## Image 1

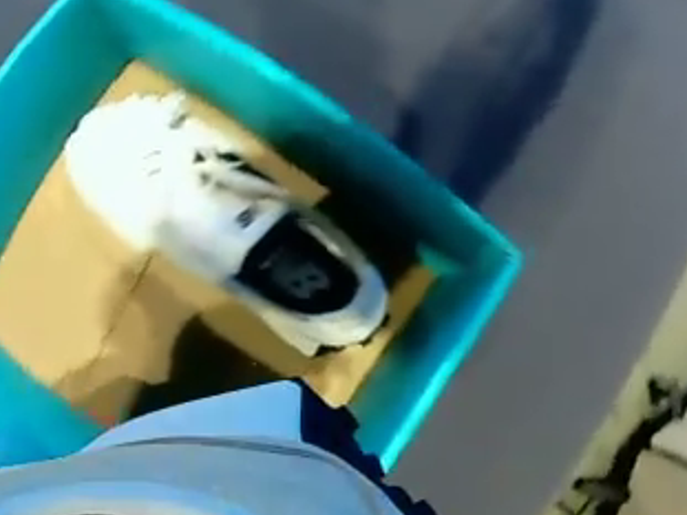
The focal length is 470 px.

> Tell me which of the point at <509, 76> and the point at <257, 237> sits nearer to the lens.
The point at <257, 237>.
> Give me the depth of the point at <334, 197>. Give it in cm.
39.4 centimetres.
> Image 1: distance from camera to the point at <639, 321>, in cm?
42.4 centimetres.
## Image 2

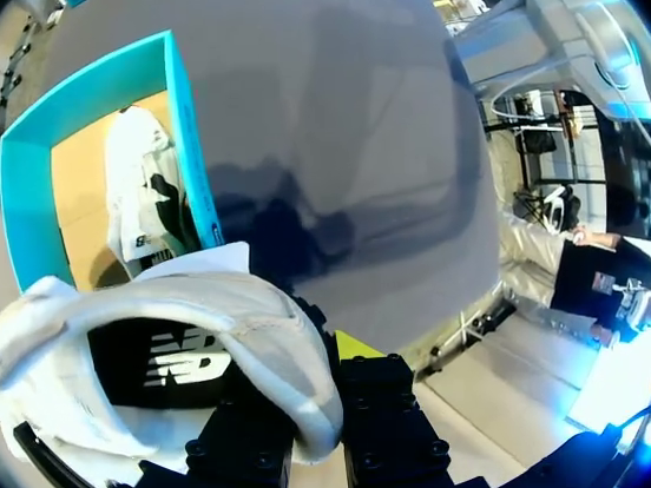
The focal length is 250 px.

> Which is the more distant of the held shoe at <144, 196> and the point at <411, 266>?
The point at <411, 266>.
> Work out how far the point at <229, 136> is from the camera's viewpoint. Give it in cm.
32.3 centimetres.
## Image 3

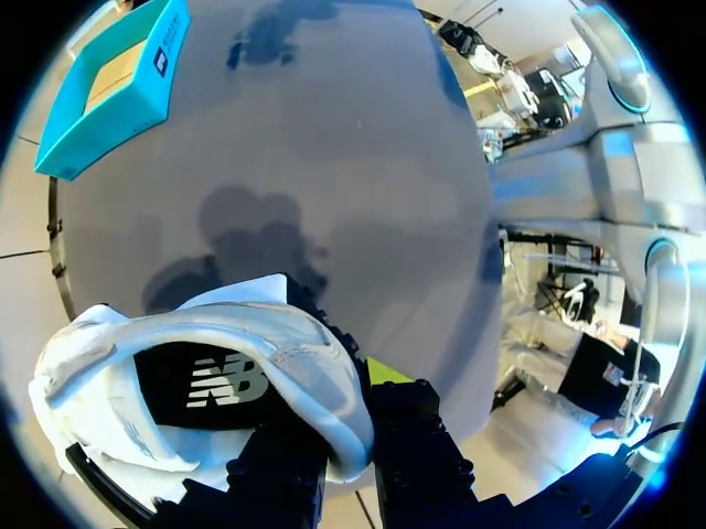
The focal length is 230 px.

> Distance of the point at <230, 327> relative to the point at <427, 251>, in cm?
38.8 centimetres.
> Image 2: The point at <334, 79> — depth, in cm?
36.0 centimetres.
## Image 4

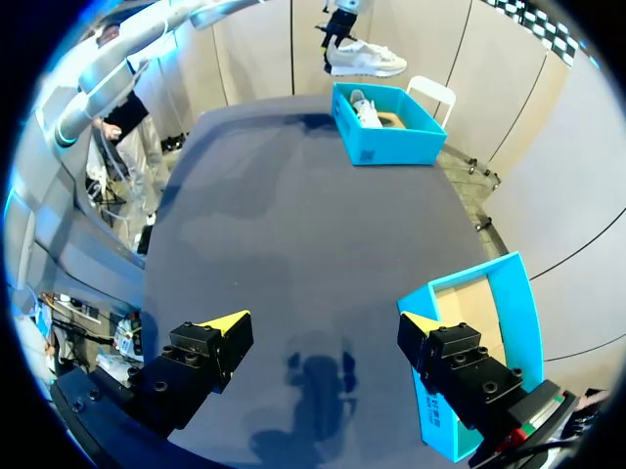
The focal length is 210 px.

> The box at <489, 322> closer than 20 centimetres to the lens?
No.
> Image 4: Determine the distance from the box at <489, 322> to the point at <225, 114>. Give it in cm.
126.4 centimetres.
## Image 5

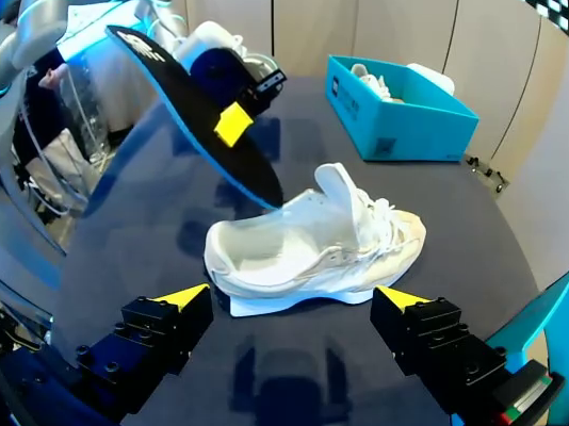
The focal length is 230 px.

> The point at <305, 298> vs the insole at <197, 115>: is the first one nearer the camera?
No.
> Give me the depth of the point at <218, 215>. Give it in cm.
35.7 centimetres.
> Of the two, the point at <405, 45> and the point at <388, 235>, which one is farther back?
The point at <405, 45>.
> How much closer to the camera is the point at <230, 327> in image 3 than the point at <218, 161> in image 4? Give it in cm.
51.6 centimetres.
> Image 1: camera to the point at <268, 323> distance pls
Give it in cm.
37.9 centimetres.
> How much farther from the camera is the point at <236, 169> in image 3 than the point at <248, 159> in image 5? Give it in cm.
9.8 centimetres.
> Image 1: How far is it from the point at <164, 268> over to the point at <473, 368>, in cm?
28.5 centimetres.
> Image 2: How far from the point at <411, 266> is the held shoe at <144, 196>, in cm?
45.6 centimetres.
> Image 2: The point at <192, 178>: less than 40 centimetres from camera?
Yes.
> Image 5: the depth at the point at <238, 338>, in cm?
24.1 centimetres.
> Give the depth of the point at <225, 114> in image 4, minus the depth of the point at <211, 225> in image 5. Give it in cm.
40.3 centimetres.
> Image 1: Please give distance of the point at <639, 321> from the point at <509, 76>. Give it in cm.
29.3 centimetres.
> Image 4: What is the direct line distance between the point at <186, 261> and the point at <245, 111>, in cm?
71.9 centimetres.
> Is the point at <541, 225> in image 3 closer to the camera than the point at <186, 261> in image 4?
No.
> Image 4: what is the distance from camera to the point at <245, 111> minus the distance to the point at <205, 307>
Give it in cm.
36.9 centimetres.
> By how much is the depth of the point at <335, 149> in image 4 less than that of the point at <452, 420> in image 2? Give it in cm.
48.2 centimetres.
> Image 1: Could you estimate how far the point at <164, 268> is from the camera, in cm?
37.4 centimetres.
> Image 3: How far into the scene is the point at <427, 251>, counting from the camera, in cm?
41.2 centimetres.
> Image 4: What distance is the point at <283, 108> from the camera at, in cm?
76.0 centimetres.
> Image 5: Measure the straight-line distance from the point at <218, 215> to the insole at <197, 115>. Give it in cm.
21.8 centimetres.
